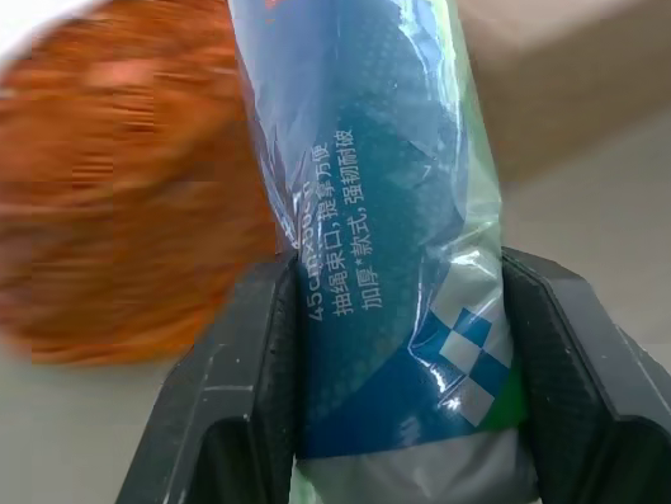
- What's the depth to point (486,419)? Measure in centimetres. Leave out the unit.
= 7.1
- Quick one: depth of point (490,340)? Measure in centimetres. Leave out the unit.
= 7.4
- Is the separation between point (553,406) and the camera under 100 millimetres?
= Yes
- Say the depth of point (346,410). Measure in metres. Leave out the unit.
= 0.074
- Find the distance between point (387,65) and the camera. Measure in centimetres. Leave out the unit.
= 8.6
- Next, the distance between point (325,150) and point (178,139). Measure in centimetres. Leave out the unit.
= 12.5
